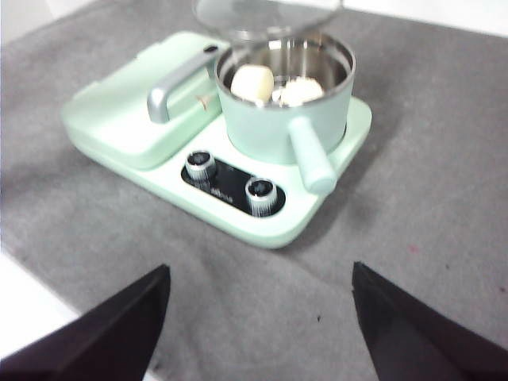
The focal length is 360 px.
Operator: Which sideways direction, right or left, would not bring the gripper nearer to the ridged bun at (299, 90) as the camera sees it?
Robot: Left
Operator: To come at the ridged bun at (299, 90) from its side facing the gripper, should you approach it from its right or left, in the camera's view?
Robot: Left
